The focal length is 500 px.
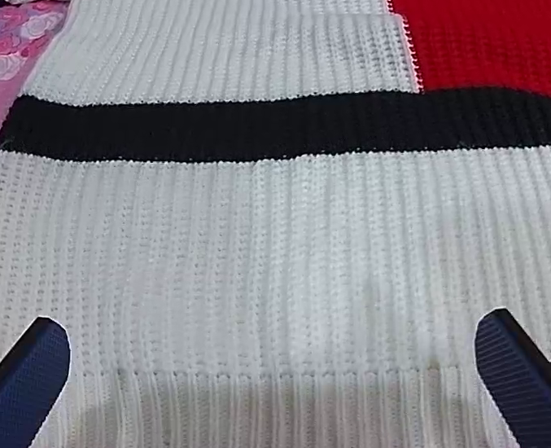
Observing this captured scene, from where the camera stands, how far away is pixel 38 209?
219mm

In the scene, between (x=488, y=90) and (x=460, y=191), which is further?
(x=488, y=90)

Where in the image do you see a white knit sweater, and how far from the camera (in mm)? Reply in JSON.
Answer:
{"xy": [353, 243], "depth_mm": 197}

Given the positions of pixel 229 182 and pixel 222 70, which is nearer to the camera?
pixel 229 182

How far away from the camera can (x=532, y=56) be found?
0.253 m

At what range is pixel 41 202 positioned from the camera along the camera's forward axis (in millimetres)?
221

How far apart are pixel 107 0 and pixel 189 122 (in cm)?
15.9

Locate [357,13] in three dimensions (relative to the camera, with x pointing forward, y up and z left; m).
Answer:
(0.290, 0.130, -0.052)

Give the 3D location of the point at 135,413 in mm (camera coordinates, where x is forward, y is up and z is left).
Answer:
(167, -69, 50)

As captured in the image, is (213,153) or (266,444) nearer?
(266,444)

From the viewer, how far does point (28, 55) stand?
32.6 centimetres

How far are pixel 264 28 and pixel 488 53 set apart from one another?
0.441 ft

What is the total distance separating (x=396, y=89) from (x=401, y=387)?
0.152 meters

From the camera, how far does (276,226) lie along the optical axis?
20.4cm

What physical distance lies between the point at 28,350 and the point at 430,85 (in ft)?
0.737

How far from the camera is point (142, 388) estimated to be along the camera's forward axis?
0.171 metres

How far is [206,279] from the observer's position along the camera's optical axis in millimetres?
194

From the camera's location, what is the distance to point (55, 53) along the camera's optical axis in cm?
28.8
